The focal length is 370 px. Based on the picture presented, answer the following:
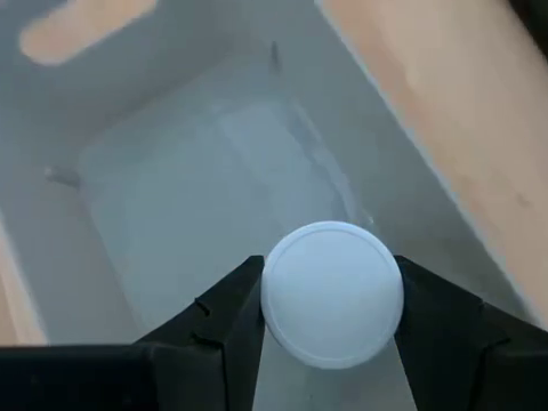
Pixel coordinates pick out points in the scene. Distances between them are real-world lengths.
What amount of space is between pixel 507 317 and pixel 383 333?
0.03 metres

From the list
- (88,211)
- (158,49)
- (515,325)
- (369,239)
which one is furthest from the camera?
(88,211)

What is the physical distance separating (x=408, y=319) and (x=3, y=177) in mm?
163

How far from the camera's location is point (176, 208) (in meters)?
0.19

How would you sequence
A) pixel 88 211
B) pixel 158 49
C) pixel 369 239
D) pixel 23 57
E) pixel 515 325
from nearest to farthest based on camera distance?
pixel 515 325 < pixel 369 239 < pixel 23 57 < pixel 158 49 < pixel 88 211

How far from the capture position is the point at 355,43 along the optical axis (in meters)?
0.19

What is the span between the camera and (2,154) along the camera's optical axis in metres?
0.16

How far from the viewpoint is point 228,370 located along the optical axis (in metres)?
0.06

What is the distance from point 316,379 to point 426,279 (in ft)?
0.33

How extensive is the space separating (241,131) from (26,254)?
106mm

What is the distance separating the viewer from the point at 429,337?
0.244ft

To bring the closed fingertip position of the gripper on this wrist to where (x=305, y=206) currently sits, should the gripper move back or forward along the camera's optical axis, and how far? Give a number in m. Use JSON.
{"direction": "forward", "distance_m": 0.068}

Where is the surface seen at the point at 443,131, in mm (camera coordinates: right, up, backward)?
(82, 35, -174)

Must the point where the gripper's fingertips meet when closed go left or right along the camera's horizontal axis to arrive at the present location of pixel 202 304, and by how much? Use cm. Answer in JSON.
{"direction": "left", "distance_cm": 2.9}

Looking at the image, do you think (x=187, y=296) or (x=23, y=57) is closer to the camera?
(x=23, y=57)

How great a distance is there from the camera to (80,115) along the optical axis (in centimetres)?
18.2

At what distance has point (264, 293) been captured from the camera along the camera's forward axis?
8.7 cm

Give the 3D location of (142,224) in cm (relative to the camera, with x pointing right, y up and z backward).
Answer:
(-6.6, -1.0, -18.8)

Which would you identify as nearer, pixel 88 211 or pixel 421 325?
pixel 421 325

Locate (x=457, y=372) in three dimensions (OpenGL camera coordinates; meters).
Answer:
(0.033, -0.030, -0.065)

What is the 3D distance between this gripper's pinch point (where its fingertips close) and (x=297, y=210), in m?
0.07

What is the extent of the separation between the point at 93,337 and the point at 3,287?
8.6cm

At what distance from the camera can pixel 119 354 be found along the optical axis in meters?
0.04

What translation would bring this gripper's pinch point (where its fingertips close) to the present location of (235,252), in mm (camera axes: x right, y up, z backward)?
(-33, -4, -69)

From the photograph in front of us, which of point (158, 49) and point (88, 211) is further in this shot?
point (88, 211)

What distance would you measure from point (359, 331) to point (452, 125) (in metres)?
0.13

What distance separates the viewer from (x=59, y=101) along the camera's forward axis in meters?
0.17
